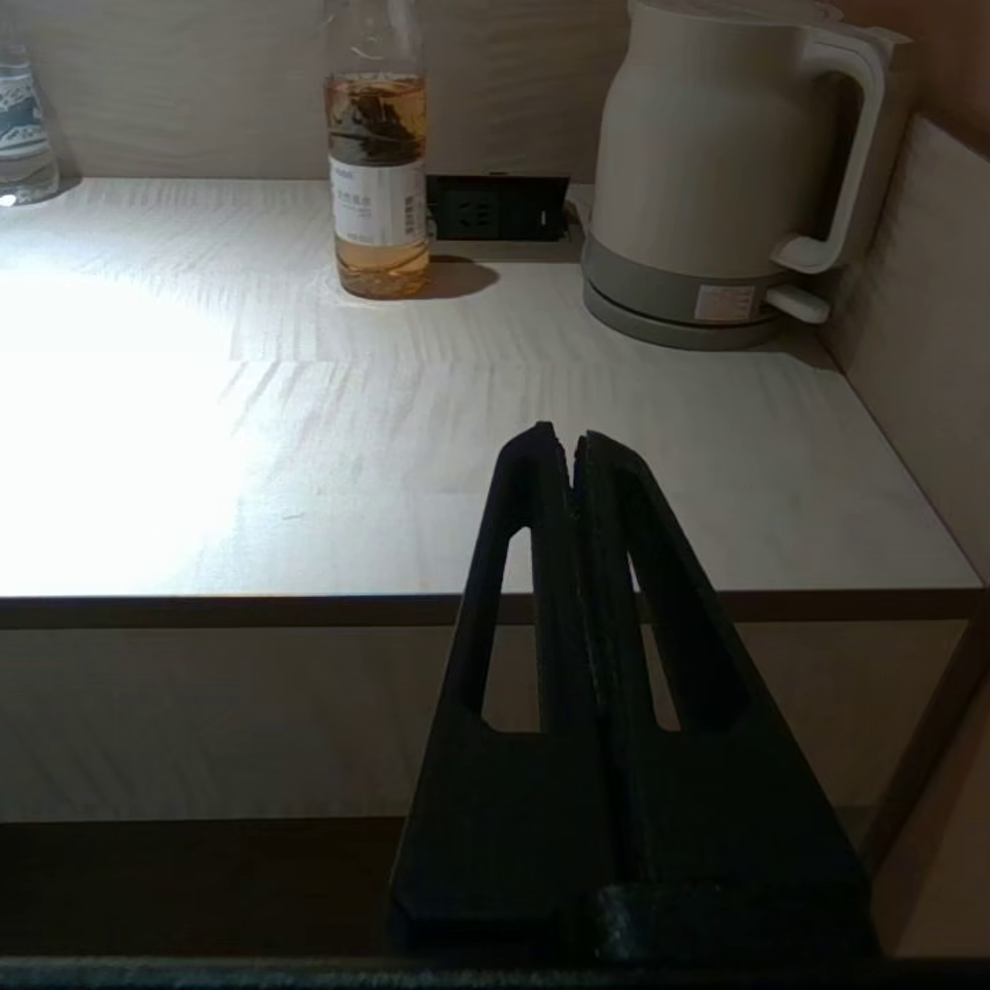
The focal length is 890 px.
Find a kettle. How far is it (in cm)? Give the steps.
Location: (719, 114)
Opposite edges: (600, 148), (880, 199)
Span in pixels = sqrt((880 - 600)**2 + (199 - 148)**2) = 285 px
Real span ~ 16.7 cm
Depth = focal length * real span / span in pixels = 890 * 16.7 / 285 = 52.2 cm
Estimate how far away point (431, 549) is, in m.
0.41
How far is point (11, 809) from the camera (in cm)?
44.9
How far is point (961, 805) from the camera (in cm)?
48.0
